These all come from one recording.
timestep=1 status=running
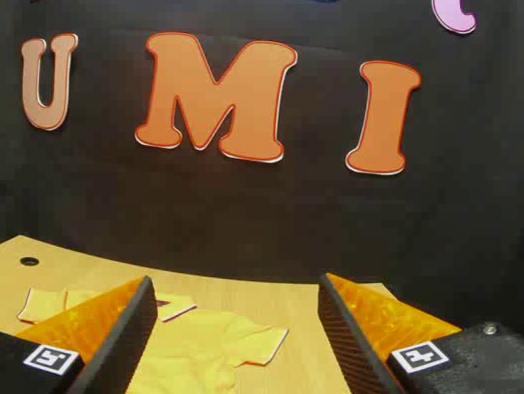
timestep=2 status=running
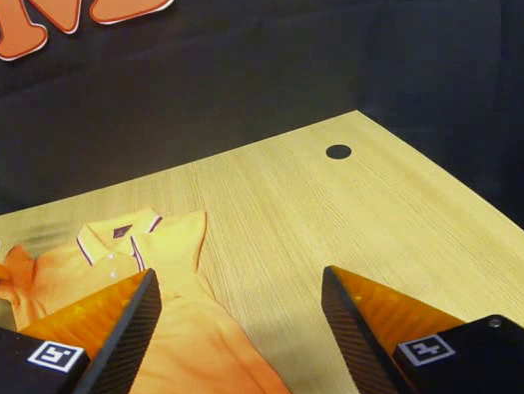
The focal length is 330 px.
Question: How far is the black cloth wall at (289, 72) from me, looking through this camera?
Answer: 0.608 m

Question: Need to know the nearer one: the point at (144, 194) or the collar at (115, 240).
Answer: the collar at (115, 240)

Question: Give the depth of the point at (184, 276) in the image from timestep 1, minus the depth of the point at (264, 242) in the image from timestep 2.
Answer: 0.324 m

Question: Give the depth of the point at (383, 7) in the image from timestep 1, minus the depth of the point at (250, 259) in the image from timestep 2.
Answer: 0.188 m

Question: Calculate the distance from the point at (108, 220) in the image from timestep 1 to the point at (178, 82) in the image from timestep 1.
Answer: 0.440 m

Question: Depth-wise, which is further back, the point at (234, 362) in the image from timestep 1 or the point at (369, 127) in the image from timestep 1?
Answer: the point at (369, 127) in the image from timestep 1

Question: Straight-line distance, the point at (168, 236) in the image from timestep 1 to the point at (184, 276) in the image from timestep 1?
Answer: 0.130 m

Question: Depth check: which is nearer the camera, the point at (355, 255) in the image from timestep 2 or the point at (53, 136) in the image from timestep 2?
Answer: the point at (355, 255) in the image from timestep 2

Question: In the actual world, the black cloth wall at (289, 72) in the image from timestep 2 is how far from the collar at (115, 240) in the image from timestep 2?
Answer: 0.503 m

